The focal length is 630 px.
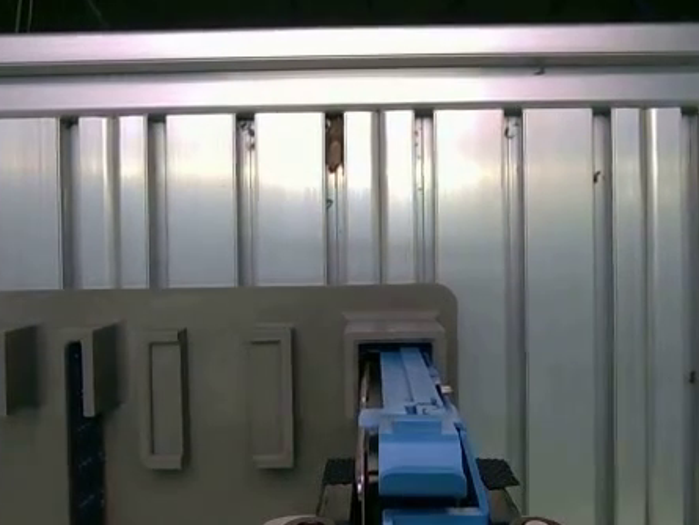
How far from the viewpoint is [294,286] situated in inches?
10.78

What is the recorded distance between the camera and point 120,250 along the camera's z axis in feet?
0.936

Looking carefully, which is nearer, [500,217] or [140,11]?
[500,217]

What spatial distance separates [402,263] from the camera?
0.280 m

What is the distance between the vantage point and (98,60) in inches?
11.07

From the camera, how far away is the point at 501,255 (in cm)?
27.8

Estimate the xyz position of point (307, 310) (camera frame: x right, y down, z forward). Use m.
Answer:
(-0.018, 0.021, 0.273)

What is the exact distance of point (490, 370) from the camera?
28.0 centimetres

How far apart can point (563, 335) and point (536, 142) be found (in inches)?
3.46

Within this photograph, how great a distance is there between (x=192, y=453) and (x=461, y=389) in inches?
4.79

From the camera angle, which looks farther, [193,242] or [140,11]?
[140,11]

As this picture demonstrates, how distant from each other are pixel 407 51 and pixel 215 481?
0.208 meters

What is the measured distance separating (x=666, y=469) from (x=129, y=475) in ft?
0.791

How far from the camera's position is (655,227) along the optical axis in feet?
0.904

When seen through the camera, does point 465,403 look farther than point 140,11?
No

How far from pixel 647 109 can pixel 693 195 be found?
45 millimetres

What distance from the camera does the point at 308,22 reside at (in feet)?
3.665

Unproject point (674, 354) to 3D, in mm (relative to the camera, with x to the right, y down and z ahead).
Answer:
(148, 42, 277)

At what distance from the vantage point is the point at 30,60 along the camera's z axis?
0.924ft

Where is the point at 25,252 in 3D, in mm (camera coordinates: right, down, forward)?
(-146, -5, 287)

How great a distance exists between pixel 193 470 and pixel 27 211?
139mm
